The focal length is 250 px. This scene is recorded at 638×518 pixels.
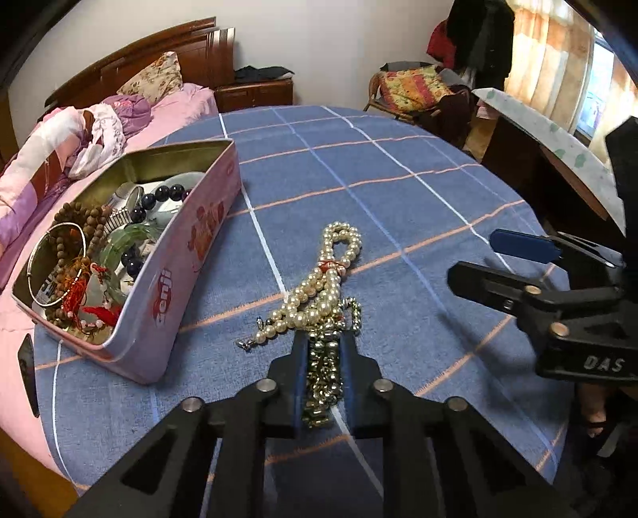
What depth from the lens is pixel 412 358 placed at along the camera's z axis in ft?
0.412

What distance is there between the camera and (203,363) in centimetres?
11.4

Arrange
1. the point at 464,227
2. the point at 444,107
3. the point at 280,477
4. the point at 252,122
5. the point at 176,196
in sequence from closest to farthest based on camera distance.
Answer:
the point at 280,477
the point at 176,196
the point at 464,227
the point at 252,122
the point at 444,107

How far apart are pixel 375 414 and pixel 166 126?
3.826 feet

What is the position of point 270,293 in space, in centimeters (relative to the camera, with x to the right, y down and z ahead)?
(-3.0, 1.1, 14.5)

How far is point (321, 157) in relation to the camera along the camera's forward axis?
250mm

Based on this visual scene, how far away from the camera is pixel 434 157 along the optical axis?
27.7 cm

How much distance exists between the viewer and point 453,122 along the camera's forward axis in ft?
3.139

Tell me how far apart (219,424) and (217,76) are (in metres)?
1.868

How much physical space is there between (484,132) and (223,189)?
233.7 cm

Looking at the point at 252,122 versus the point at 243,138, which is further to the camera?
the point at 252,122

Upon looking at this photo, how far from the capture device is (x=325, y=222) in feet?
0.612

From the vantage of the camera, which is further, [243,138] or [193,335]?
[243,138]

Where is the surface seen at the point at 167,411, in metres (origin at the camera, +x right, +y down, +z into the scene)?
(-0.077, 0.069, 0.092)

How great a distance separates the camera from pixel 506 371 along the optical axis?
0.374 feet

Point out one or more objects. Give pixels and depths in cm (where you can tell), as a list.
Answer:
- pink tin [187, 247]: 12.9 cm
- round blue checked table [398, 191]: 22.1 cm
- dark desk [558, 159]

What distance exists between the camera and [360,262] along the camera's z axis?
0.542 feet

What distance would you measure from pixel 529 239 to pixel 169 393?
0.244 meters
